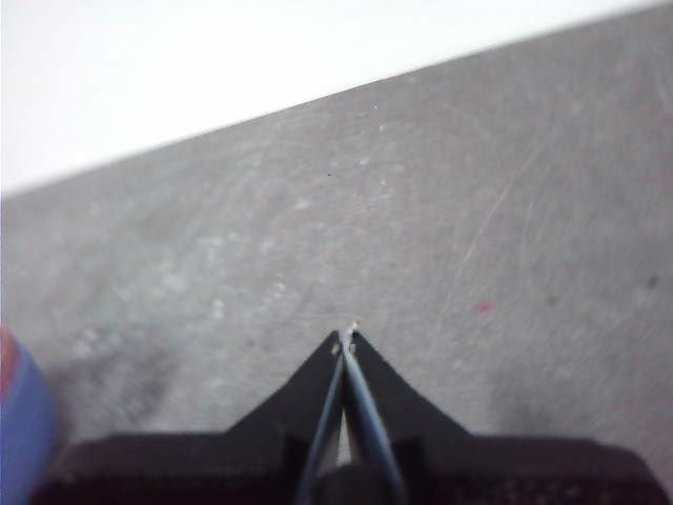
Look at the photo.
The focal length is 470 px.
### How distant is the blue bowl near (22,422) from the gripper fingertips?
approximately 20.8 cm

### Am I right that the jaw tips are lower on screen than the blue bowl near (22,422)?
no

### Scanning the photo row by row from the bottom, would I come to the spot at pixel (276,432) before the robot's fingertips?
yes

